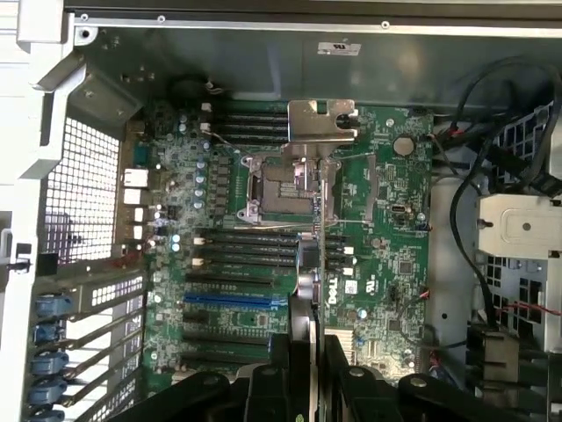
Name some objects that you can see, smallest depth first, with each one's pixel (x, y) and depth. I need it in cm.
1. blue plastic clip: [48, 364], 23.1 cm
2. blue plastic clip: [47, 391], 23.1 cm
3. blue plastic clip: [61, 305], 23.8 cm
4. black memory slot: [269, 261], 35.2 cm
5. black memory slot: [205, 357], 35.3 cm
6. blue expansion slot: [189, 297], 35.3 cm
7. black memory slot: [237, 249], 35.4 cm
8. black memory slot: [230, 236], 35.5 cm
9. black memory slot: [191, 337], 35.5 cm
10. black memory slot: [190, 278], 35.6 cm
11. black memory slot: [221, 115], 35.7 cm
12. green motherboard: [226, 209], 35.7 cm
13. black memory slot: [226, 126], 35.8 cm
14. black memory slot: [234, 136], 35.9 cm

